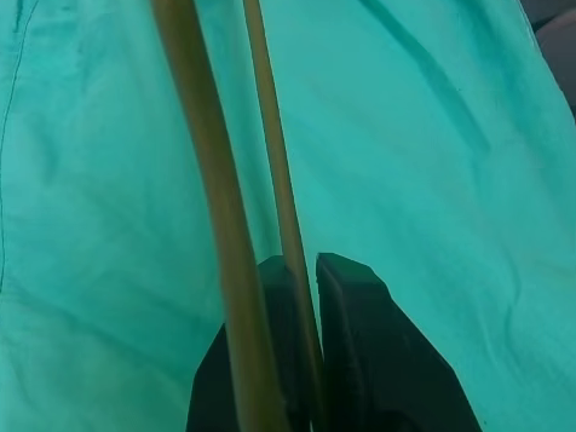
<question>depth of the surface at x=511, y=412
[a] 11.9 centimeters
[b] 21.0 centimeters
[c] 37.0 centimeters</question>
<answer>a</answer>
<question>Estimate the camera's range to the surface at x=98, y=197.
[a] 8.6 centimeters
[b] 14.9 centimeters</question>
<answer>b</answer>
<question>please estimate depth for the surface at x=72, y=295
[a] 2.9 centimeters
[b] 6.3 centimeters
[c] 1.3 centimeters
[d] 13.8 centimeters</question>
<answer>d</answer>
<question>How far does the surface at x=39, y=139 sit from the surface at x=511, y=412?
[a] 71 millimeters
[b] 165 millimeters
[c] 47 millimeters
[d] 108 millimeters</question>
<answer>b</answer>
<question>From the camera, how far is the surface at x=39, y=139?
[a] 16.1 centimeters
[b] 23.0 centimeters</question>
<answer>a</answer>
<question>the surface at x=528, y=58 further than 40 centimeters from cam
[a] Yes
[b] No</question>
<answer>b</answer>
